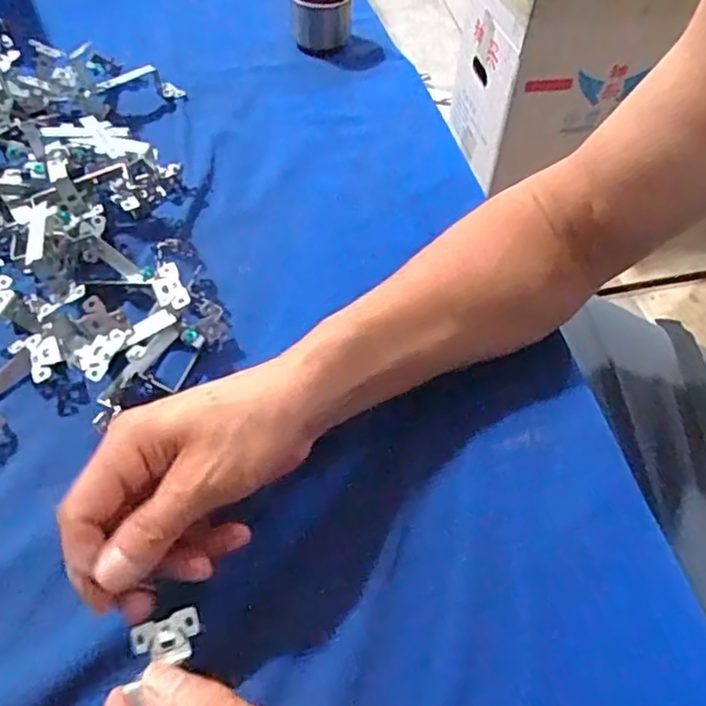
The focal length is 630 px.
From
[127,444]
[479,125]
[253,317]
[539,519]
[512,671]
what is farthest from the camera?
[479,125]

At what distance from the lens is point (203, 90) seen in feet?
1.94

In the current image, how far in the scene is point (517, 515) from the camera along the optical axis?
1.257 ft

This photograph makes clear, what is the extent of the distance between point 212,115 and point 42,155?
0.531 feet

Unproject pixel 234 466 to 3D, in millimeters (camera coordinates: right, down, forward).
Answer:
(-56, 53, 301)

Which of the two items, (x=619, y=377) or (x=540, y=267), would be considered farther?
(x=619, y=377)

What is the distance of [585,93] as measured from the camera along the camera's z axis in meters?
1.10

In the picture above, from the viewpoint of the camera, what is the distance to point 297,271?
19.09 inches

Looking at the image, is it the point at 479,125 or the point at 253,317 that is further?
the point at 479,125

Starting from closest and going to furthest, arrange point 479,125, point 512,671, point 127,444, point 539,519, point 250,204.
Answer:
point 127,444
point 512,671
point 539,519
point 250,204
point 479,125

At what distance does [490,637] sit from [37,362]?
305mm

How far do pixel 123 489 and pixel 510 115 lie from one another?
101.1cm

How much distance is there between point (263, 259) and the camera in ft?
1.59

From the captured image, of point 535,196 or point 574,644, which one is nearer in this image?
point 574,644

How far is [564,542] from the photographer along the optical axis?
0.38 meters

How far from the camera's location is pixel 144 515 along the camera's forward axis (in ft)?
0.97

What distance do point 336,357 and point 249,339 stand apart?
11.5 cm

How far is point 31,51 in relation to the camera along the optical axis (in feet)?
1.84

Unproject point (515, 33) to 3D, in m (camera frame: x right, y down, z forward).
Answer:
(0.261, -0.515, 0.989)

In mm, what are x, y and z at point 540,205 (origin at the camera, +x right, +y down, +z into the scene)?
(120, -95, 401)

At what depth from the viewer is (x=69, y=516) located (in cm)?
28.8

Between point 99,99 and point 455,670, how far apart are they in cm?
50.8

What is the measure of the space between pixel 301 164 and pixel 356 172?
0.161 ft
